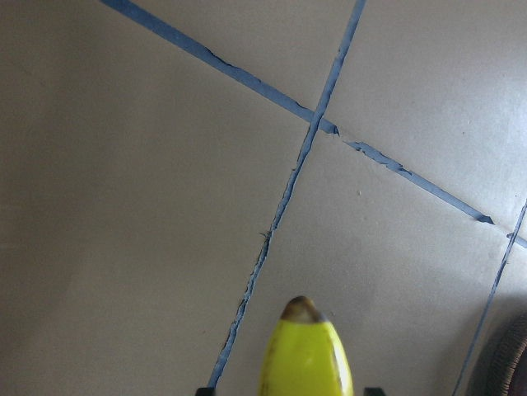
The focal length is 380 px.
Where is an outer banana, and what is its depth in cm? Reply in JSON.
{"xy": [305, 362], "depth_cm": 12.8}
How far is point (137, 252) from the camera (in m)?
0.28
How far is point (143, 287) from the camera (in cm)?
28.8
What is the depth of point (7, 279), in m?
0.24
